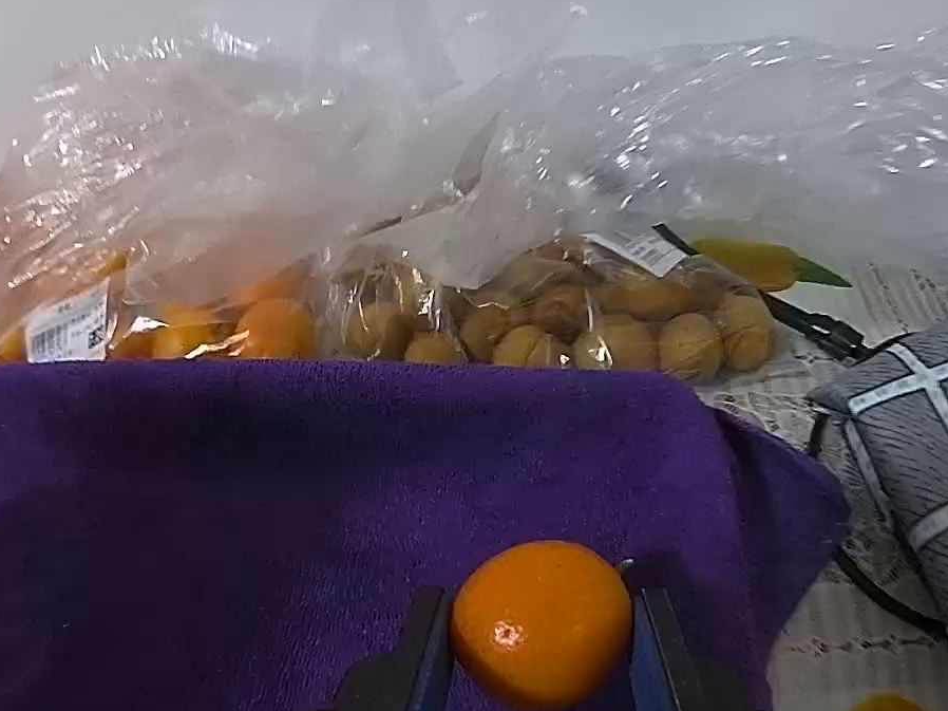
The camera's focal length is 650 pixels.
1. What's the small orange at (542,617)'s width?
Looks like 2.9 cm.
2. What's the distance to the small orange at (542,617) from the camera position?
It's 10.6 cm away.
